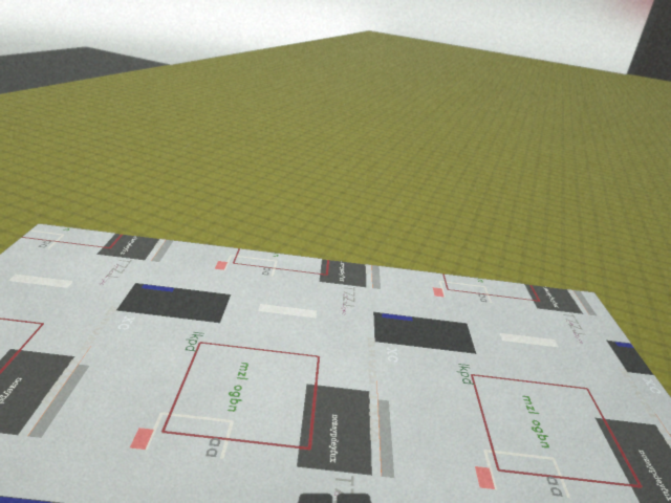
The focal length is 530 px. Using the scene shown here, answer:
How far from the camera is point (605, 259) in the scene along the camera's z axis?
322 millimetres

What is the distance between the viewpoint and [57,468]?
15.3 cm

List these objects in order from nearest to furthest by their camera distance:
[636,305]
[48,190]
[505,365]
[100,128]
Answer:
[505,365], [636,305], [48,190], [100,128]

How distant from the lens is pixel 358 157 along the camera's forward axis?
0.437m

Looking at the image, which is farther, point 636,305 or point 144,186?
point 144,186

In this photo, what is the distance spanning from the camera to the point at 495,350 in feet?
0.747

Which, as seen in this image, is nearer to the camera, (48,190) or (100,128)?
(48,190)

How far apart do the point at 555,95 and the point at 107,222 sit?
748 mm

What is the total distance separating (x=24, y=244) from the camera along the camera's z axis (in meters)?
0.256

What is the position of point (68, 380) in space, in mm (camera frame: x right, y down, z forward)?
(-93, 45, 183)

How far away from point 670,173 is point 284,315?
458mm

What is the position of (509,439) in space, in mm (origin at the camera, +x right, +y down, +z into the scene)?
(61, 66, 184)

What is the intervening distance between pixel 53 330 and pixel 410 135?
0.390 meters

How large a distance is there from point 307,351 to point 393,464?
6.0cm

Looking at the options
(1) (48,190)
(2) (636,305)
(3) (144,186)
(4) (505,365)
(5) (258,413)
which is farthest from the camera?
(3) (144,186)

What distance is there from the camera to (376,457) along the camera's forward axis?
0.170 meters

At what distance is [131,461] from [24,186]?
22.4 cm

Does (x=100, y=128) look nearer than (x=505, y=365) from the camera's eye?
No

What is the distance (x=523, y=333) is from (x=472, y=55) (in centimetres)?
105.9

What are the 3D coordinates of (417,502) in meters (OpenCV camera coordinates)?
(0.025, 0.075, 0.157)

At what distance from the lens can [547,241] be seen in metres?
0.335

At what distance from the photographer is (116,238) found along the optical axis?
27.2 centimetres

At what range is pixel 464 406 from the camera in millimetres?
196
